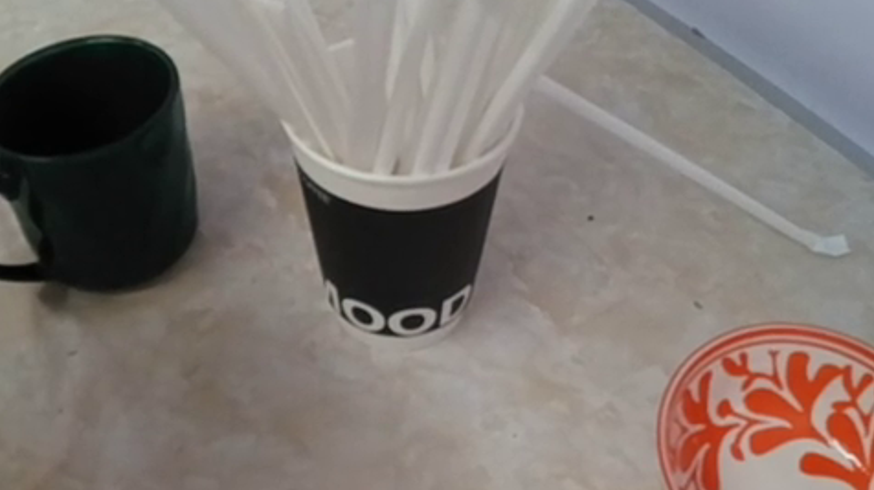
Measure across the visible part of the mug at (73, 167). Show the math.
Real span ≈ 11.4 cm
Opposite edges: (60, 283), (88, 36)
Apparent span = √((88 − 60)² + (283 − 36)²) = 249 px
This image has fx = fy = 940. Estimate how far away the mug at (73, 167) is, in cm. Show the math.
Depth = focal length × real span / apparent span = 940 × 11.4 / 249 = 43.0 cm
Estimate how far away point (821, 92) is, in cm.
52.4
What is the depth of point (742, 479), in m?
0.34
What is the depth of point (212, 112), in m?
0.51
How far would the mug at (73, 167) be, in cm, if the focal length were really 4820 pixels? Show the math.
Depth = focal length × real span / apparent span = 4820 × 11.4 / 249 = 220.7 cm
